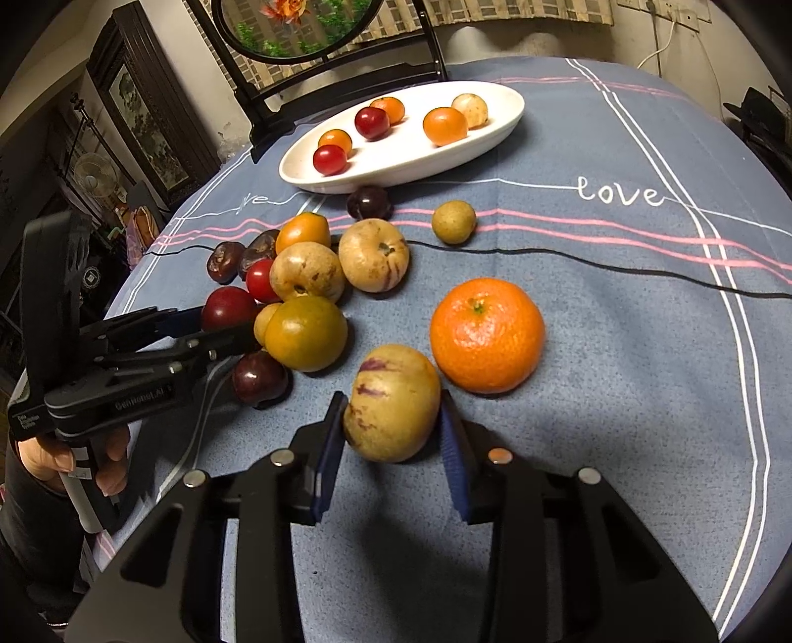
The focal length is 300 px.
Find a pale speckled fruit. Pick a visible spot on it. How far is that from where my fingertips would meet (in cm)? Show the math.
Where the fingertips would meet: at (394, 407), depth ≈ 12.9 cm
Pale speckled fruit: at (455, 217), depth ≈ 16.4 cm
Ahead = object depth − fingertip depth = 16.4 − 12.9 = 3.5 cm
Right of the fingertips ≈ 3.5 cm
Down from the fingertips ≈ -9.7 cm
Straight-line distance = √(ahead² + right² + down²) = √(3.5² + 3.5² + (-9.7)²) = 10.9 cm
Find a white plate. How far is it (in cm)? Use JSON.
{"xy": [405, 166], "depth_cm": 18.5}
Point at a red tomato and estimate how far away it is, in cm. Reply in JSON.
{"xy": [257, 280], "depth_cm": 18.3}
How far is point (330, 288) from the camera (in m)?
0.16
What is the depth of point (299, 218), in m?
0.19
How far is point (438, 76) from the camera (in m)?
0.32
